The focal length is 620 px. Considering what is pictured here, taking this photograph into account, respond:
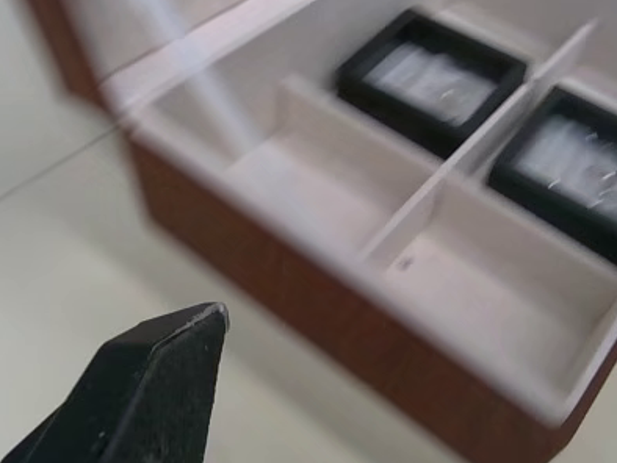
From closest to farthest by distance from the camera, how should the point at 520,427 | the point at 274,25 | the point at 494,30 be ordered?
the point at 520,427 < the point at 274,25 < the point at 494,30

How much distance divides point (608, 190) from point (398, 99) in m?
0.097

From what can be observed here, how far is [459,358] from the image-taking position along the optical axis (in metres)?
0.159

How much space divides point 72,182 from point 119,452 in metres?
0.216

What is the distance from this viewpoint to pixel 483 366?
15.5cm

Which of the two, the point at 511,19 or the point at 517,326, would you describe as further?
the point at 511,19

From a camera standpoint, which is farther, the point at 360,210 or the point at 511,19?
the point at 511,19

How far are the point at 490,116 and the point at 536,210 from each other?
0.048 metres

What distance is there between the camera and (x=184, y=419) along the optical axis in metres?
0.082

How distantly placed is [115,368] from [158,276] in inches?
6.37

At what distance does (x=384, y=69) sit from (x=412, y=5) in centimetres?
4.1

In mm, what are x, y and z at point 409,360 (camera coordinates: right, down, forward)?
(29, 38, 176)

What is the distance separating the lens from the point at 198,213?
21.3 cm

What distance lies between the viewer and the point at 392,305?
16.7 centimetres

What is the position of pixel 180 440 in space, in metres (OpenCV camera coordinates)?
(-0.016, 0.027, 0.081)

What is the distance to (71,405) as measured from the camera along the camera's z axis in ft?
0.226

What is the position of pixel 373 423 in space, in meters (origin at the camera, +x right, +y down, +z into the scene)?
(0.021, 0.063, 0.199)

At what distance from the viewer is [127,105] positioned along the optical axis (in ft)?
0.710

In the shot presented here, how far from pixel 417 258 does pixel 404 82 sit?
9.4 centimetres

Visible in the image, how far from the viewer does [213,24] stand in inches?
9.57

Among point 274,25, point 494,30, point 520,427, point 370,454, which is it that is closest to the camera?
point 520,427

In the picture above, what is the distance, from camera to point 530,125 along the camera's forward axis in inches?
10.28

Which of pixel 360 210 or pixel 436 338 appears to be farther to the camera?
pixel 360 210
